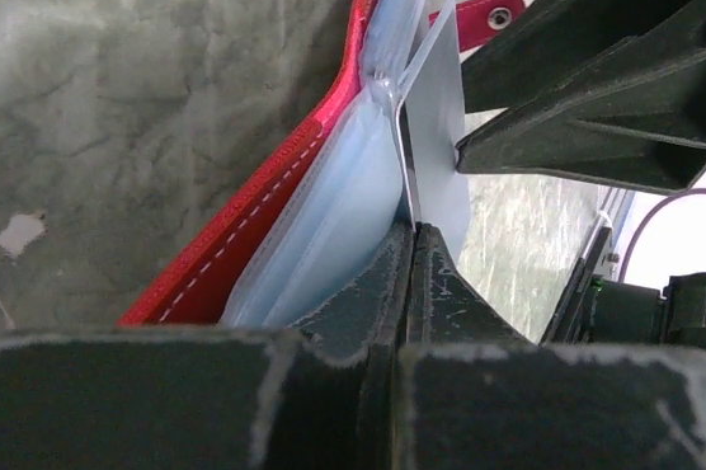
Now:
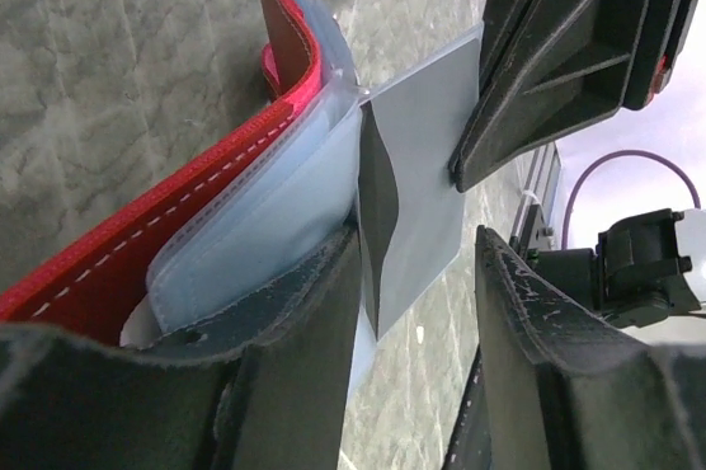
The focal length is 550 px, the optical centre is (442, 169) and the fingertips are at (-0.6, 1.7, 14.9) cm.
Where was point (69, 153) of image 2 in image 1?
[203, 144]
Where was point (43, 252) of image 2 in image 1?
[161, 251]
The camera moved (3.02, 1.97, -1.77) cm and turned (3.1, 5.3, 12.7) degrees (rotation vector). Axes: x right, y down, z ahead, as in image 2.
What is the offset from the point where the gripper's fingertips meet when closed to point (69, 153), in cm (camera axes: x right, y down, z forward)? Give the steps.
In image 1: (203, 144)
Lens distortion: small
Without the rotation = (203, 144) rotated by (-3.1, -5.3, -12.7) degrees = (143, 235)
Parallax in y = 235 - 153 = 82 px
Pixels from centre = 235 - 169 = 66 px
Depth = (focal length * move down - pixels from centre * move ahead) / parallax = (550 * 1.97 - 66 * (-1.77)) / 82 = (1083.5 - (-116.82)) / 82 = 1200.32 / 82 = 14.6 cm
Right of the camera = (x - centre x) * depth / focal length = (69 - 442) * 14.6 / 550 = -9.9 cm
Down from the camera = (y - centre y) * depth / focal length = (153 - 169) * 14.6 / 550 = -0.4 cm
From the fingertips = (right, down, depth) - fingertips = (-9.9, -0.4, 14.6) - (-0.6, 1.7, 14.9) = (-9.3, -2.1, -0.3) cm
Is that point where the fingertips would close? no
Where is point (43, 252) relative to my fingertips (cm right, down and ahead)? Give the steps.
In image 1: (161, 251)
Lens distortion: small
Without the rotation = (161, 251) rotated by (-3.1, -5.3, -12.7) degrees = (120, 357)
Parallax in y = 357 - 252 = 105 px
Pixels from centre = 357 - 169 = 188 px
Depth = (focal length * move down - pixels from centre * move ahead) / parallax = (550 * 1.97 - 188 * (-1.77)) / 105 = (1083.5 - (-332.76)) / 105 = 1416.26 / 105 = 13.5 cm
Right of the camera: about -10.0 cm
Down from the camera: about 2.0 cm
From the fingertips = (right, down, depth) - fingertips = (-10.0, 2.0, 13.5) - (-0.6, 1.7, 14.9) = (-9.4, 0.3, -1.4) cm
Is that point where the fingertips would close? no
